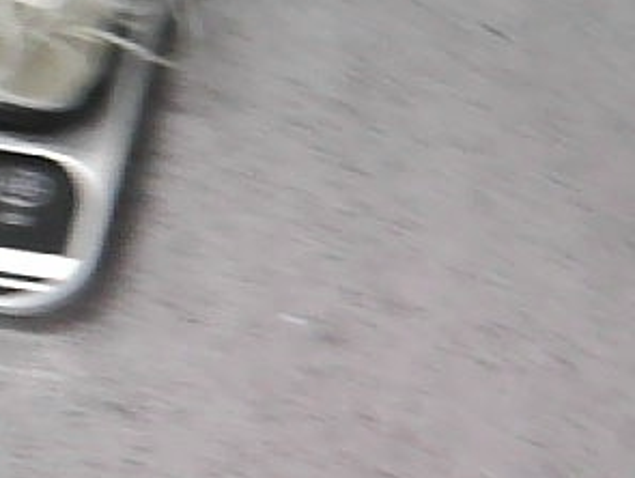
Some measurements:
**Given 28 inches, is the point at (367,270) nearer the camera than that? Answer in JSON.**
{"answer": true}

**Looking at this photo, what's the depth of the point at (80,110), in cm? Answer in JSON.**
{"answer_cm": 32.0}

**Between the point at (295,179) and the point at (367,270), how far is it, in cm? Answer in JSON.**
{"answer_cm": 4.0}

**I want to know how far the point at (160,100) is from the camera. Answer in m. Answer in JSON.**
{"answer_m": 0.361}

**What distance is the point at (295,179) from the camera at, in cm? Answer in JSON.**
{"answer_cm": 34.5}

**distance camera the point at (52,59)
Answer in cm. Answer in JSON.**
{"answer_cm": 32.2}

